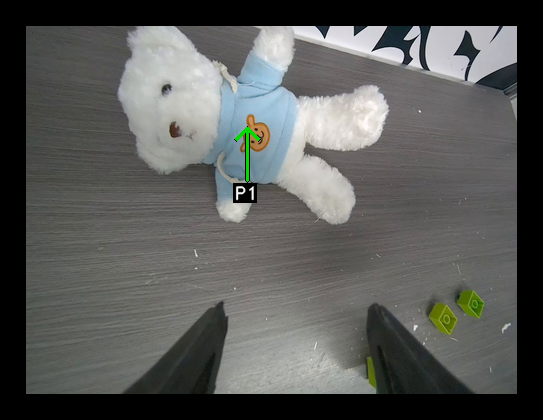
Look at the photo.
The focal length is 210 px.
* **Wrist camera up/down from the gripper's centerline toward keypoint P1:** Up.
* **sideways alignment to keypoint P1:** Left by 2.0 in.
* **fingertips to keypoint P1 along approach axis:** 7.2 in.
